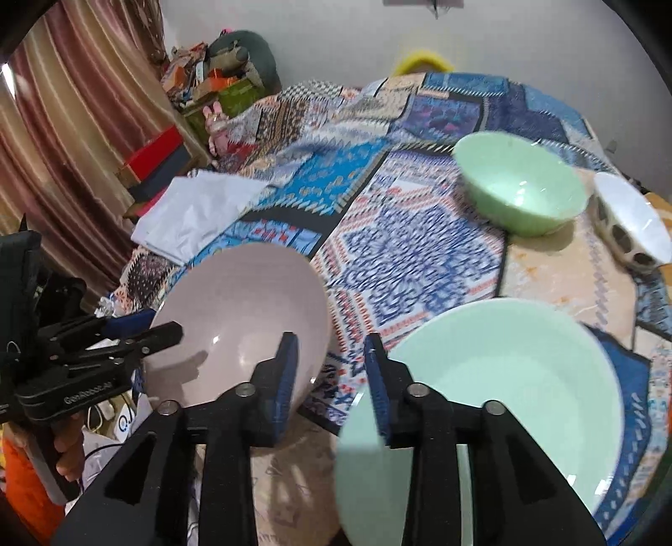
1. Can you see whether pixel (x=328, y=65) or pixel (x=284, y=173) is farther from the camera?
Pixel (x=328, y=65) is the more distant one.
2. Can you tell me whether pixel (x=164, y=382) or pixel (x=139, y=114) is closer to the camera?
Pixel (x=164, y=382) is in front.
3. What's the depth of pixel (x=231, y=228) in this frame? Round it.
Estimated at 13 inches.
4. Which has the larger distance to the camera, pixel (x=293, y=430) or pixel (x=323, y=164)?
That would be pixel (x=323, y=164).
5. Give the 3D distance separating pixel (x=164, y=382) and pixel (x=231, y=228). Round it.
approx 9 inches
